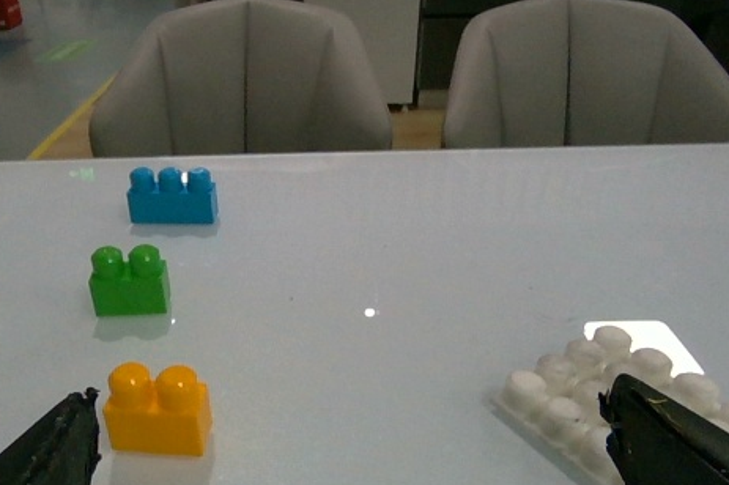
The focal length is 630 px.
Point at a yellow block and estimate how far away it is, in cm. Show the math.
Pixel: (156, 408)
Edges: (104, 406), (211, 413)
Apparent span = sqrt((211 - 104)**2 + (413 - 406)**2) = 107 px
Physical span ~ 6.9 cm
Distance from the camera = focal length * physical span / apparent span = 630 * 6.9 / 107 = 40.6 cm
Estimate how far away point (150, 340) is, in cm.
53.0
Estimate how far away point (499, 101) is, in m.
1.033
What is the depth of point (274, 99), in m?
1.017
